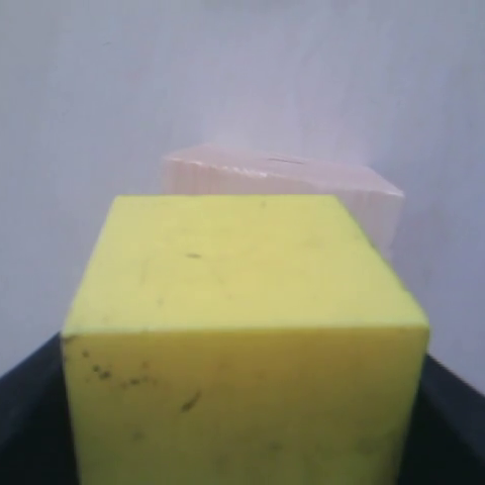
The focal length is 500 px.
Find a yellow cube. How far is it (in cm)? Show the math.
Position in the image: (246, 333)
Edge pixels: (62, 340), (428, 340)
Span in pixels = 428 - 62 = 366 px
Actual span ≈ 5.1 cm
Distance = focal length · actual span / span in pixels = 500 · 5.1 / 366 = 7.0 cm
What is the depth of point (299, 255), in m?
0.088
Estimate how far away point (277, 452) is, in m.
0.065
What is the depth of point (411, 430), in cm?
7.7
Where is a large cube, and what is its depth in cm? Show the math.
Position in the image: (246, 303)
Edge pixels: (63, 340), (426, 340)
Span in pixels = 426 - 63 = 363 px
Actual span ≈ 5.0 cm
Distance = focal length · actual span / span in pixels = 500 · 5.0 / 363 = 6.9 cm
